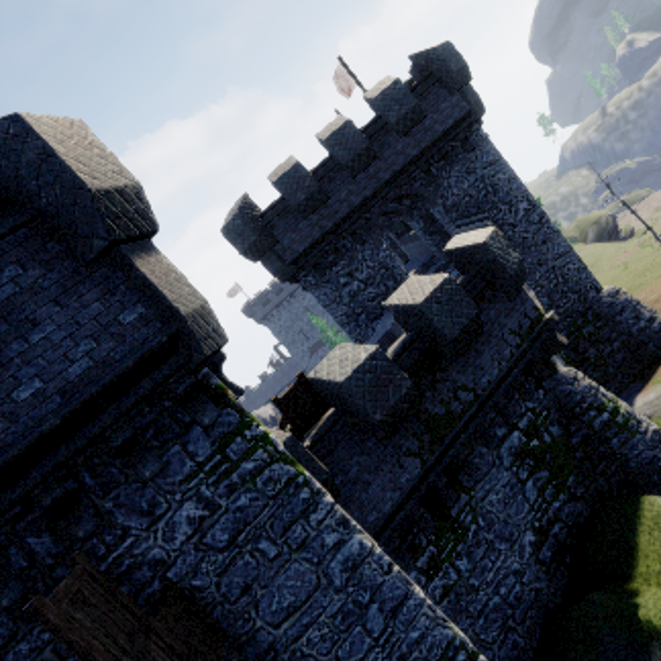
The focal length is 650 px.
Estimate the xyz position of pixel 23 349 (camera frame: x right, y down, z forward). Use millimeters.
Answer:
(-3535, 261, 8556)

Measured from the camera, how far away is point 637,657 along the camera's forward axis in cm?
1350

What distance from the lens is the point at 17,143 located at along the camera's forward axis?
28.8 ft

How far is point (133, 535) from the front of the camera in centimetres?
886

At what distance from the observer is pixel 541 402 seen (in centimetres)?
1843

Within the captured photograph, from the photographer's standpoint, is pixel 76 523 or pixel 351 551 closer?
pixel 76 523

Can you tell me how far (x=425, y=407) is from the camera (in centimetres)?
1635

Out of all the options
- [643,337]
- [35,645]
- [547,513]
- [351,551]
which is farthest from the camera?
[643,337]

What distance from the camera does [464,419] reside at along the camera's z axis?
16632mm

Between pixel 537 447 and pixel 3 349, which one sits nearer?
pixel 3 349

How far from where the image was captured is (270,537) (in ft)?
31.0

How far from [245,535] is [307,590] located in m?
1.21

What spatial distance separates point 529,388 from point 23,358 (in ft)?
45.0

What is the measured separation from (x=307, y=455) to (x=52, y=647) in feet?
21.6

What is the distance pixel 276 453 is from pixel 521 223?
20542mm

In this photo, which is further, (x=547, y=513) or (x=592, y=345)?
(x=592, y=345)

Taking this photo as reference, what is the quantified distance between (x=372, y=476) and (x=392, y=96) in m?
16.4

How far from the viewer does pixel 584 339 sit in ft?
88.4

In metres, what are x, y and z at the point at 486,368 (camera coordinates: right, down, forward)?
(4.36, 1.06, 17.38)

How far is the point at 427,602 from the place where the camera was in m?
10.1

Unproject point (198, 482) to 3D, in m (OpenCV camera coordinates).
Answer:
(-1.70, 2.10, 9.32)

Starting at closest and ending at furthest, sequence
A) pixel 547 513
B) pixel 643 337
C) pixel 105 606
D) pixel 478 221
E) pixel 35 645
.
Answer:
pixel 105 606
pixel 35 645
pixel 547 513
pixel 478 221
pixel 643 337

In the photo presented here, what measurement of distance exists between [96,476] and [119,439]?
0.59 metres
